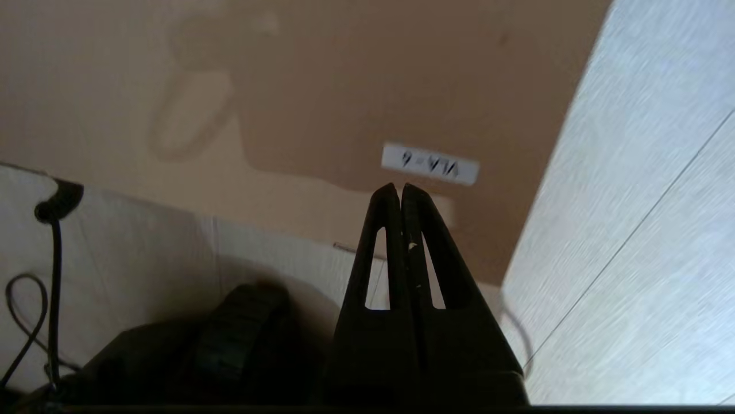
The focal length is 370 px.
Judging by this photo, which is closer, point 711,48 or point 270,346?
point 711,48

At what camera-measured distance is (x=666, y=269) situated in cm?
32.1

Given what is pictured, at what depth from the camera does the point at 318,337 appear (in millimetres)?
491

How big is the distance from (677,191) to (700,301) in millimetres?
124

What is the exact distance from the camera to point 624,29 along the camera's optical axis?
23.5 cm

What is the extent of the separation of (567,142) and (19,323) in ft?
3.181

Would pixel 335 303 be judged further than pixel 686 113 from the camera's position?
Yes

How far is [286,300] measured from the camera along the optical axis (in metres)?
0.447

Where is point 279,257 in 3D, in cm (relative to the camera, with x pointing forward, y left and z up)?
(42.9, 10.4, -5.7)

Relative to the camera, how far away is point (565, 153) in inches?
11.32

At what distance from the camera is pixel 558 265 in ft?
1.136

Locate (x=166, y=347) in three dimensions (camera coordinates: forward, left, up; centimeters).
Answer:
(40.3, 22.3, -15.3)

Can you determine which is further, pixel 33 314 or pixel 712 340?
pixel 33 314

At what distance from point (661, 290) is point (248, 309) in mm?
402

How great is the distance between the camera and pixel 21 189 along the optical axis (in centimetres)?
48.4

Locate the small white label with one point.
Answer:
[429,164]

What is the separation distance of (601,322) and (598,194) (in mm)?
155

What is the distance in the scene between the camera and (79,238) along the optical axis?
51.1cm
